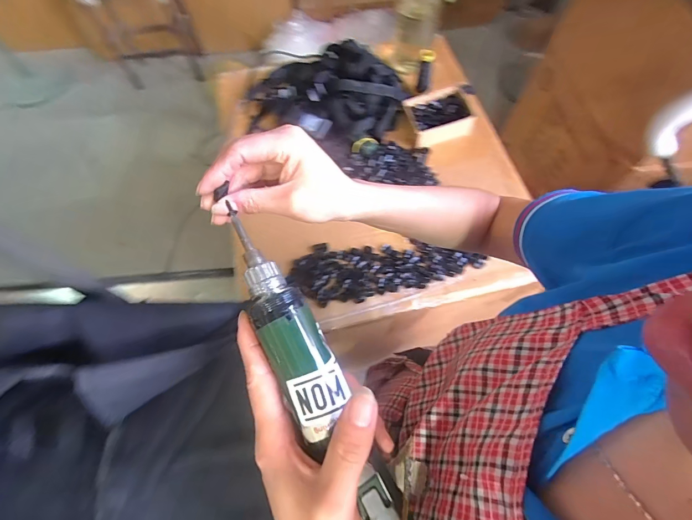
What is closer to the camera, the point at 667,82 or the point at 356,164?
the point at 356,164

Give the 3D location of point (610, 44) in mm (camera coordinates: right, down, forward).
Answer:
(767, -626, 983)

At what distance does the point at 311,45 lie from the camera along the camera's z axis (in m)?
1.964

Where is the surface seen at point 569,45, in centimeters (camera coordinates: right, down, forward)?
(68.6, -65.9, 104.1)

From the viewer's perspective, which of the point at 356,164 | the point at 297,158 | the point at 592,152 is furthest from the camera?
the point at 592,152

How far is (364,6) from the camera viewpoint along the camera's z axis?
1975 mm

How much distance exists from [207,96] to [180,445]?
80.21 inches

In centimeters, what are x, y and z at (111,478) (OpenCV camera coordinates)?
(-19.1, 17.8, 27.6)

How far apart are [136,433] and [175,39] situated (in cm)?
214.5

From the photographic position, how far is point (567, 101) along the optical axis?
3.714ft

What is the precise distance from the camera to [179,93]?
1.885 m

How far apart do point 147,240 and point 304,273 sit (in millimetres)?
1392

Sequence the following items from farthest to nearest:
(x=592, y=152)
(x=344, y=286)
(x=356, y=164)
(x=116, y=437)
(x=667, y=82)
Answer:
(x=592, y=152)
(x=667, y=82)
(x=356, y=164)
(x=344, y=286)
(x=116, y=437)

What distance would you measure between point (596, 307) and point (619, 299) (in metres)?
0.015

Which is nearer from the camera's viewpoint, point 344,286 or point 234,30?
point 344,286

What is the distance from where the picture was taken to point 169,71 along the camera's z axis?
2126 mm

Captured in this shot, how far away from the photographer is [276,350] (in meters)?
0.222

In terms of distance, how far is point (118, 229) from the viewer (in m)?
1.596

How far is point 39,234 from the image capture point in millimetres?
1435

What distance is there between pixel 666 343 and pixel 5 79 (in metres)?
2.842

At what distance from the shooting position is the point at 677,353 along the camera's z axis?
9.0cm

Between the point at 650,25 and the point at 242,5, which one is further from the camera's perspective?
the point at 242,5

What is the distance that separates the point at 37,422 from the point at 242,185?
0.291m
